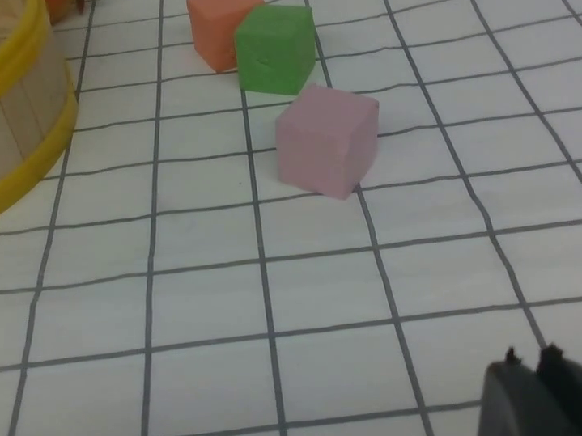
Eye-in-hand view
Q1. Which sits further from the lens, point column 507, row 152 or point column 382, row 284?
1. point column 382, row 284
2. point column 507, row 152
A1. 2. point column 507, row 152

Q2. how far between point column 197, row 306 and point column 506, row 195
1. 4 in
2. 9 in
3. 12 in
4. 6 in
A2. 4. 6 in

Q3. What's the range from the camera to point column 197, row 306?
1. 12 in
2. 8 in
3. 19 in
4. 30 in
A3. 1. 12 in

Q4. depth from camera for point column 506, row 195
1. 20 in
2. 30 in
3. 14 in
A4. 3. 14 in

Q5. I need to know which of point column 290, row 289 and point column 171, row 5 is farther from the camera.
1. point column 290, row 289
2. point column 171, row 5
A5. 2. point column 171, row 5

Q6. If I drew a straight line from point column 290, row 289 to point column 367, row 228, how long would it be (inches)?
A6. 2 in.

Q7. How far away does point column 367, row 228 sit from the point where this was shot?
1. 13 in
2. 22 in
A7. 1. 13 in

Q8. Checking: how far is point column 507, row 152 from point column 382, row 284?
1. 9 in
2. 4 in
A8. 2. 4 in

